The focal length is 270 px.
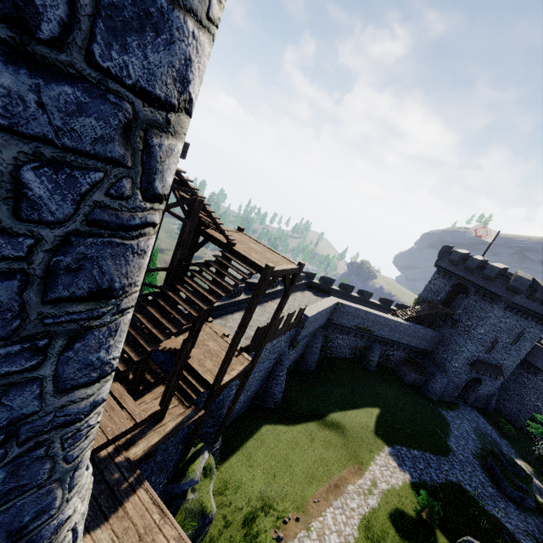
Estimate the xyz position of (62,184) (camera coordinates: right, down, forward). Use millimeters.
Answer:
(-1177, -489, 1527)

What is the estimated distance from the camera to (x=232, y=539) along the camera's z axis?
1308 centimetres

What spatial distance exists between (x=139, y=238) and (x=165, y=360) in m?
12.4

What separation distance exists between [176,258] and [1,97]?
7.91 metres

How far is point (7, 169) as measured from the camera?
132cm

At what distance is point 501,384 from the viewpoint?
3941 cm

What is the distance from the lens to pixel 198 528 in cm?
1266

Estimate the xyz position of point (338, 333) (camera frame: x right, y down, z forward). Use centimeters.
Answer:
(774, 715, 3155)

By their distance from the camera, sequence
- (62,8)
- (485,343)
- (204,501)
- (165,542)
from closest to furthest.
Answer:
1. (62,8)
2. (165,542)
3. (204,501)
4. (485,343)

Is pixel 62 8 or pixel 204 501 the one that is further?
pixel 204 501

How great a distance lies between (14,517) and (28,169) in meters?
3.26

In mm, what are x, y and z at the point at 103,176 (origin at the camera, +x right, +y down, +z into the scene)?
(-1039, -584, 1675)

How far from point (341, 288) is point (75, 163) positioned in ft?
113

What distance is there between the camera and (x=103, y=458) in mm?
8219

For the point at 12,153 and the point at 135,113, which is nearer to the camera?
the point at 12,153

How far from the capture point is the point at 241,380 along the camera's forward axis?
14.1 metres

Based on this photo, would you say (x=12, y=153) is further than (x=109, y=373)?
No

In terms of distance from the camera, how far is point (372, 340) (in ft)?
109

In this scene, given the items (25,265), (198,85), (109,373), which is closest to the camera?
(25,265)

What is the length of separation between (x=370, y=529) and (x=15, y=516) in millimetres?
19439

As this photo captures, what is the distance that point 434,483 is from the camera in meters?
20.5

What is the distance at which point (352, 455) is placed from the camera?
20.5m

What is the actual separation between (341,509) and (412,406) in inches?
681
